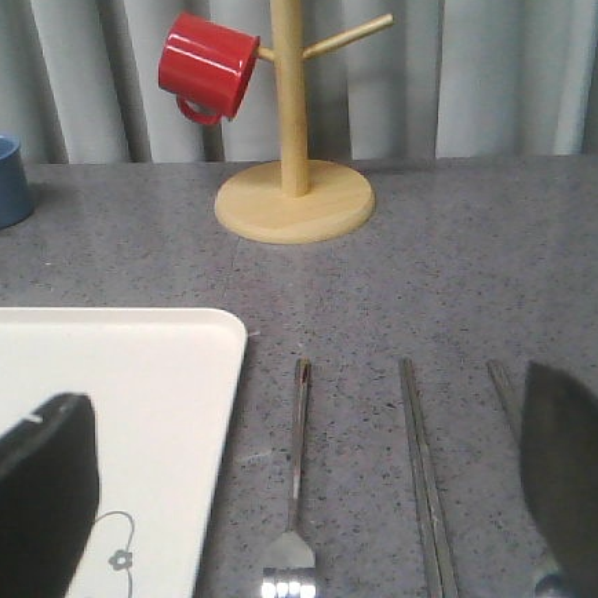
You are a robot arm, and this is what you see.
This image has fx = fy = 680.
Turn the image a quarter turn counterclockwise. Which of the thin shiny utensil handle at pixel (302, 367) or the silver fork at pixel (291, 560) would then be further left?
The thin shiny utensil handle
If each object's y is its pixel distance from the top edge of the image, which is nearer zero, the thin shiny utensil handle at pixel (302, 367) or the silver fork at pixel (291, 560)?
The thin shiny utensil handle
